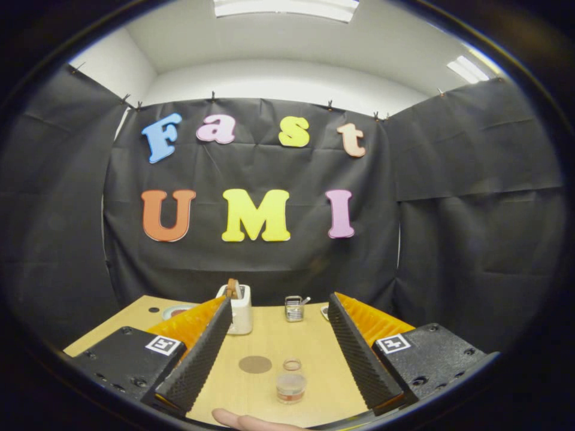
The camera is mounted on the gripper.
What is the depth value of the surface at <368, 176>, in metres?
1.132 metres
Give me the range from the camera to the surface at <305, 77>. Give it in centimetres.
120.3 centimetres
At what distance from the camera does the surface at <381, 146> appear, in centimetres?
119.0 centimetres
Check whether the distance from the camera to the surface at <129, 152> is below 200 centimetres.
yes
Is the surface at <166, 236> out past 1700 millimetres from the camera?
no
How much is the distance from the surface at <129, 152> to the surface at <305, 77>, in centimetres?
144.2 centimetres
